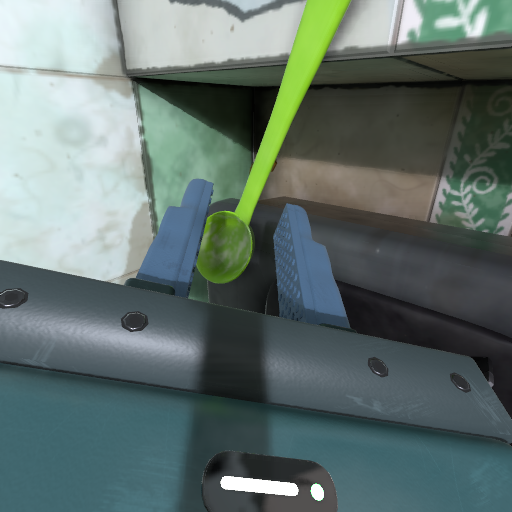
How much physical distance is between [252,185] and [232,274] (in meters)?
0.10

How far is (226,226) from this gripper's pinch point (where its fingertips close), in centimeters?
16.0

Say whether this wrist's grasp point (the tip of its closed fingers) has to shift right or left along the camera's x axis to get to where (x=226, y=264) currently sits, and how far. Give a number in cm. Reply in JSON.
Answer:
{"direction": "left", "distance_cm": 2.5}

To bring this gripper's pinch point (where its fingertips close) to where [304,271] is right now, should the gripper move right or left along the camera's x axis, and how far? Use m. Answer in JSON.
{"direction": "right", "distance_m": 0.022}

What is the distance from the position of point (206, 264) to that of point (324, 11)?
0.22 meters

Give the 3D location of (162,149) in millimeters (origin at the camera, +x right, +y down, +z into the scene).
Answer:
(-103, -117, 347)

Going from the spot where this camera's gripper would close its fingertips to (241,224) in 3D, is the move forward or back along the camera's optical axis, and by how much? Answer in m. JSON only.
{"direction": "forward", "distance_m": 0.149}

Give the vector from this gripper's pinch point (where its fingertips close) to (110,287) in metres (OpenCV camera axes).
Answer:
(-0.024, 0.028, -0.089)

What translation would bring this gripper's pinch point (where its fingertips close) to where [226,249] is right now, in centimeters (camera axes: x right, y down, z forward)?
(-2.5, 1.5, 16.6)

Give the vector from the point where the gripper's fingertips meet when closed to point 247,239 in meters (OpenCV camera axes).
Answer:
(-0.003, 0.006, 0.151)

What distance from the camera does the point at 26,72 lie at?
241mm

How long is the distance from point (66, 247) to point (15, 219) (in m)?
0.05

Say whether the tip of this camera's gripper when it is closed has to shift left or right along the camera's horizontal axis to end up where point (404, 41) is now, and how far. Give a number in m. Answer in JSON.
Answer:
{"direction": "right", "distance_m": 0.074}

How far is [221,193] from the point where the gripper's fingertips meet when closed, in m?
0.29

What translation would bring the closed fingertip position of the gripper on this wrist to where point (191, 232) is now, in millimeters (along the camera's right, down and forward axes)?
(-17, 14, -44)

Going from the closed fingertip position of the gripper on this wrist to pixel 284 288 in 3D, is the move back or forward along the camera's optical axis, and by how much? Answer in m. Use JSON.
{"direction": "back", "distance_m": 0.034}

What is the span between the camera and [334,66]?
19.7cm

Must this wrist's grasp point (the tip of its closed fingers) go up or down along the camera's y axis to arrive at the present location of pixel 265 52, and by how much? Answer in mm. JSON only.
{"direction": "up", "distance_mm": 104}

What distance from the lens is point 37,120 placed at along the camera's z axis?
0.834ft

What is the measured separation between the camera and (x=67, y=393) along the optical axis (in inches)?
1.76
